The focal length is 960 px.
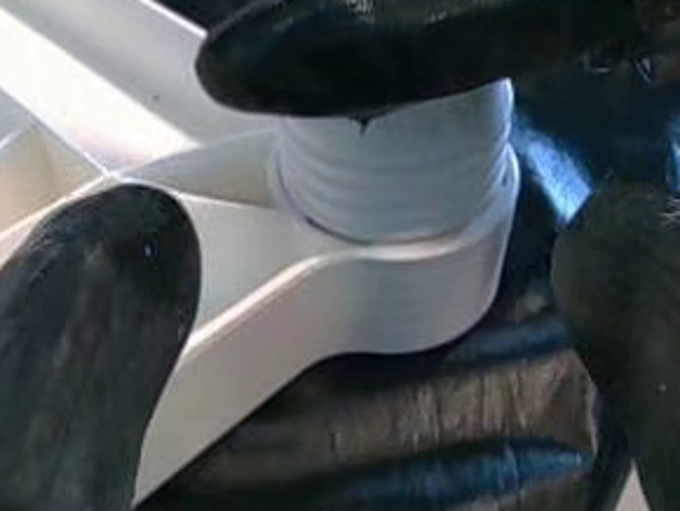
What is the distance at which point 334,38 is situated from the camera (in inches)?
5.53

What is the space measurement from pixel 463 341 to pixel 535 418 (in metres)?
0.02

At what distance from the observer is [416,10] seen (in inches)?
5.49

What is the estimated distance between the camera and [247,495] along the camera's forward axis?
18.9cm

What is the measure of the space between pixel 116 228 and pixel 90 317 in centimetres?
1.4

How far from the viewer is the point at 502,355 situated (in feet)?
0.68

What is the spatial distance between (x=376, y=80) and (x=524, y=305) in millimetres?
88

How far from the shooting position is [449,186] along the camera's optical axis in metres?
0.19

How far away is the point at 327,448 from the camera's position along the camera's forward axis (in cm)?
19.5

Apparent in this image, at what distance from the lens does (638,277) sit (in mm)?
90

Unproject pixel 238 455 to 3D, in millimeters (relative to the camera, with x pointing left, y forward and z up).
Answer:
(20, 194, -39)

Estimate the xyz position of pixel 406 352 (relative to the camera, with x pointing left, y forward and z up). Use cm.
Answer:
(-1.4, 20.9, -2.0)

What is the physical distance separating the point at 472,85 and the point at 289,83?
0.094 ft

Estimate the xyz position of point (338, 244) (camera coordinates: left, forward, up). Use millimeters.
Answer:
(0, 196, 2)

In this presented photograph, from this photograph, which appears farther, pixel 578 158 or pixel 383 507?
pixel 578 158

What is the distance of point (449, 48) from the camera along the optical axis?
0.14 meters

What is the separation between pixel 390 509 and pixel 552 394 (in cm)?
4.2

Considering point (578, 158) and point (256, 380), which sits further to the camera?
point (578, 158)

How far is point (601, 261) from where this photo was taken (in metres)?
0.10

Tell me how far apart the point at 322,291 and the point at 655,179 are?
0.323ft
